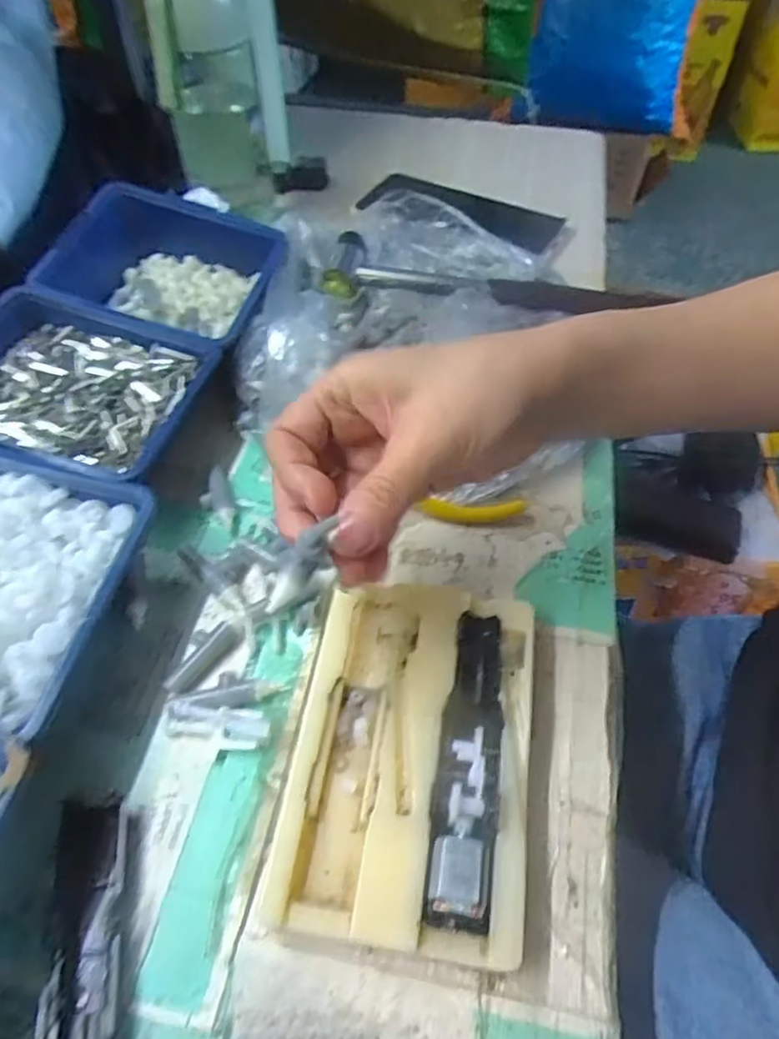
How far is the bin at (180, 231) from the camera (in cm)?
41.3
